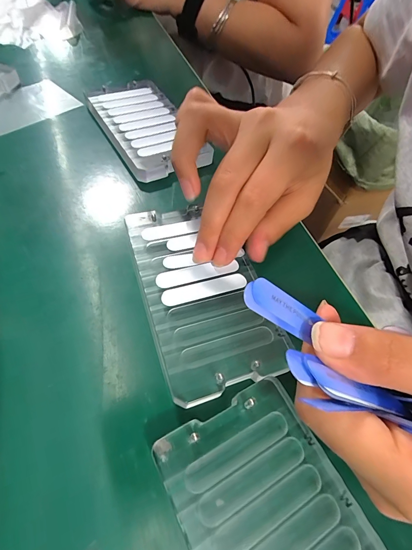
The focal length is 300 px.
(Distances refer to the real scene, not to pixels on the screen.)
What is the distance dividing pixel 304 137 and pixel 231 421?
15.1 cm

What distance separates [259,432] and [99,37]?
45.7cm

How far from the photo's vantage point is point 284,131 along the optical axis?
0.537 ft

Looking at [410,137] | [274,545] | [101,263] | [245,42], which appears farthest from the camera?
[245,42]

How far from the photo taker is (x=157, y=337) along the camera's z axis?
15.7 cm

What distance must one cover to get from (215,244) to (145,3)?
1.411 feet

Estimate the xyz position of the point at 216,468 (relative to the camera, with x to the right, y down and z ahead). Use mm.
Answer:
(5, 82, 128)

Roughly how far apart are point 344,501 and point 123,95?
32.8 cm

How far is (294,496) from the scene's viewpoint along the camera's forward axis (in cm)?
12.7

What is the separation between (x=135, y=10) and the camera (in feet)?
1.32

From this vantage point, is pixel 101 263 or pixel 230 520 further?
pixel 101 263

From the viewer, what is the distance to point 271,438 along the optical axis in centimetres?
13.7

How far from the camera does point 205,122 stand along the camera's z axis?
16.1cm

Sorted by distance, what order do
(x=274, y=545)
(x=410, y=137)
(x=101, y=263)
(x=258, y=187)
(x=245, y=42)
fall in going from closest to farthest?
1. (x=274, y=545)
2. (x=258, y=187)
3. (x=101, y=263)
4. (x=410, y=137)
5. (x=245, y=42)

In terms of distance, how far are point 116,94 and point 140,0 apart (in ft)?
0.80

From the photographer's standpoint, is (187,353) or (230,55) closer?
(187,353)

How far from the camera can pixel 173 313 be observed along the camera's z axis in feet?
0.54

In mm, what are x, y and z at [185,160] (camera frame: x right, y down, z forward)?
(-11, -63, 167)

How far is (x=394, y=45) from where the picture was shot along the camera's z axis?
261mm

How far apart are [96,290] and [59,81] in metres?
0.24

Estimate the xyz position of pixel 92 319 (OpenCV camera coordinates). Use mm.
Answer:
(-64, 25, 170)

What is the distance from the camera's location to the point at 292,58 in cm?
41.9

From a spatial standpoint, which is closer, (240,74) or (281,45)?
(281,45)
